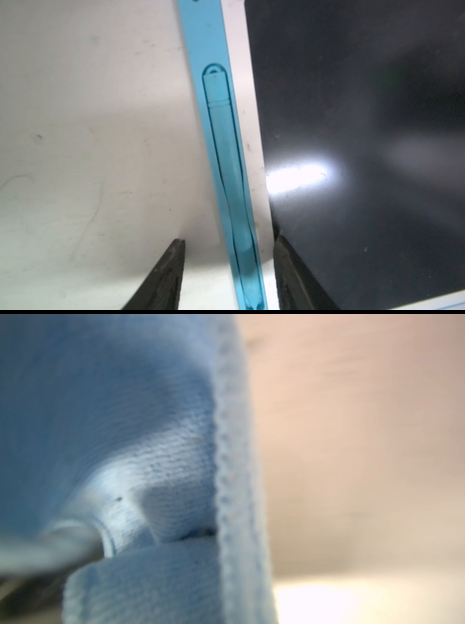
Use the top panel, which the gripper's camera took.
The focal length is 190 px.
- Project the fingertip-to-turquoise stylus located at <220, 113> vector onto the approach axis: how long is it?
1: 2.5 centimeters
2: 1.2 centimeters
- 2
- Using the camera on the wrist, should the hand be nudged up or down to point right at the turquoise stylus located at <220, 113>?
1: down
2: up
- 2
- Quick one: lateral offset from the jaws to the turquoise stylus located at <220, 113> (centimeters)?
- left 0.4 centimeters
